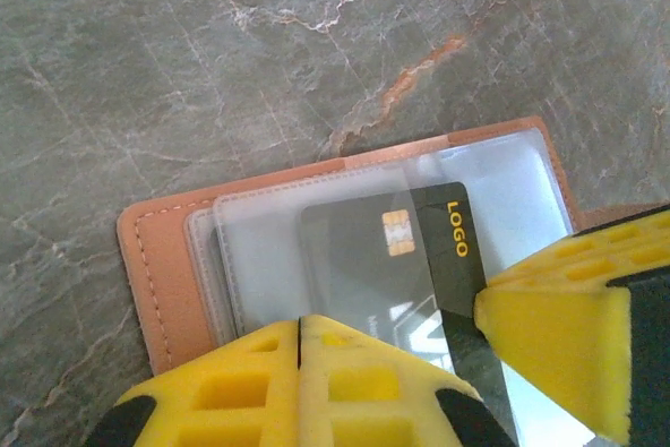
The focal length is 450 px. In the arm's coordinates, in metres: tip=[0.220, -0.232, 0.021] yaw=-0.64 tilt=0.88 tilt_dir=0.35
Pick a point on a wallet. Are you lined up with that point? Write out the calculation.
Wallet: at (173, 302)
Where the gripper would land if lowered straight down: (279, 336)
Gap right in the picture: about -0.025 m
Gap up in the picture: about 0.009 m
Picture right, in the arm's axes = (cos(yaw), sin(yaw)) = (cos(-0.64), sin(-0.64)) = (0.802, -0.597)
Picture up, in the arm's axes = (-sin(yaw), cos(yaw)) = (0.597, 0.802)
Move = gap right * picture right + gap up * picture up = -0.025 * (0.802, -0.597) + 0.009 * (0.597, 0.802) = (-0.015, 0.022) m
Goal = tip + move = (0.220, -0.232) + (-0.015, 0.022) = (0.205, -0.210) m
Distance to move = sqrt((-0.015)^2 + 0.022^2) = 0.027 m
Lined up (within 0.02 m)? 0.027 >= 0.02, so no
